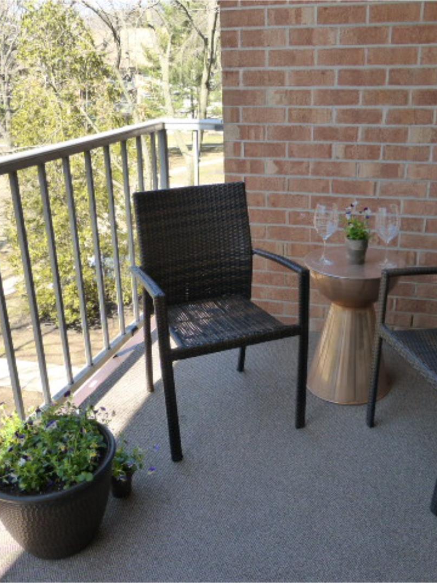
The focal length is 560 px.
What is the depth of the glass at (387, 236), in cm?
218.6
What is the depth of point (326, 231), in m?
2.18
